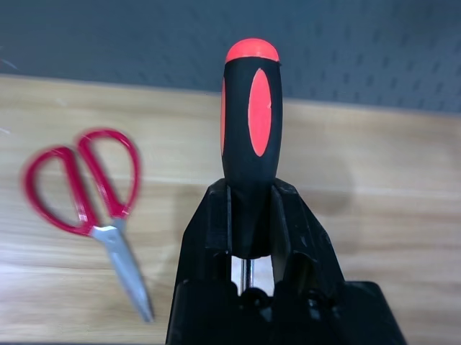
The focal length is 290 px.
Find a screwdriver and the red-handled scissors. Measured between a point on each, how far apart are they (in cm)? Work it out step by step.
Screwdriver: pixel (252, 121), depth ≈ 11.3 cm
Red-handled scissors: pixel (109, 193), depth ≈ 23.3 cm
Difference across the image ≈ 11.4 cm
Depth difference = 23.3 − 11.3 = 12.0 cm
Total distance = √(difference across the image² + depth difference²) = √(11.4² + 12.0²) = 16.6 cm
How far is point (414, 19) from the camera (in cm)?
20.7
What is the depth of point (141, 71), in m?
0.26
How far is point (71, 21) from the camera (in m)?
0.21
